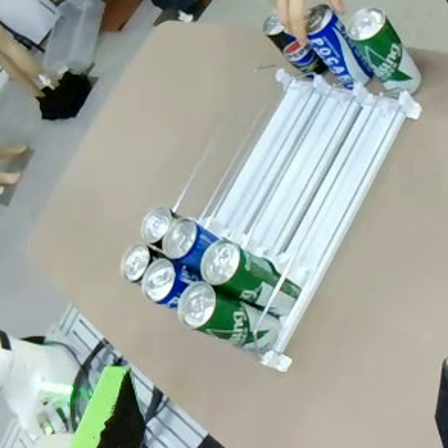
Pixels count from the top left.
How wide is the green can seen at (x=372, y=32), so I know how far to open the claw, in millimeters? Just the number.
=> 47
